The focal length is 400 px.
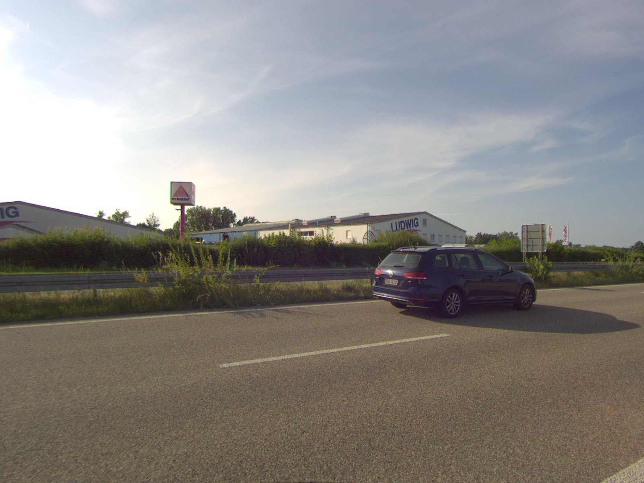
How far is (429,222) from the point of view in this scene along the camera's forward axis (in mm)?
72334

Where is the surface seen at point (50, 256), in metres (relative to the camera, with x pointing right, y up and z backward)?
(-17.94, -0.95, -25.61)

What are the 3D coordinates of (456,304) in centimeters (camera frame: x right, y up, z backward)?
(291, -131, -867)

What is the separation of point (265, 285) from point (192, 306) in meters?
2.45

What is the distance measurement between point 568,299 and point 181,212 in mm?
35034

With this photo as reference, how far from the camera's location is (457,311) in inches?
350

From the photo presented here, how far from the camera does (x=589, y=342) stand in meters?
6.42

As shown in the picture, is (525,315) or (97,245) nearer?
(525,315)

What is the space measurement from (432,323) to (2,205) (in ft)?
161

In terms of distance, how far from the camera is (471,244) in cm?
4680

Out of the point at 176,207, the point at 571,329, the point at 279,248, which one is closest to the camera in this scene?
the point at 571,329

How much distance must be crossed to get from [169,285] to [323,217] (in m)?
70.1

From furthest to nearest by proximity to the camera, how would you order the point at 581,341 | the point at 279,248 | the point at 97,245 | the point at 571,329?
1. the point at 279,248
2. the point at 97,245
3. the point at 571,329
4. the point at 581,341

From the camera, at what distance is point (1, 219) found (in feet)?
133

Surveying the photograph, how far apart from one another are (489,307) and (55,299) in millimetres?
9498

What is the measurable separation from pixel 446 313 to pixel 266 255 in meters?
23.4

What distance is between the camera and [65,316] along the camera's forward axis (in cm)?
722

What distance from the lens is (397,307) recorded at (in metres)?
7.72

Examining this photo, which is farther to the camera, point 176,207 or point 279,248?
point 176,207

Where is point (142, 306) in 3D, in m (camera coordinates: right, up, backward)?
(-3.77, -1.32, -8.19)

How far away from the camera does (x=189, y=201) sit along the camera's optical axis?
3908 centimetres

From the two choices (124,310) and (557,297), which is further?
(557,297)

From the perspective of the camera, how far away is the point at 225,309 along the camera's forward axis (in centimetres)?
844
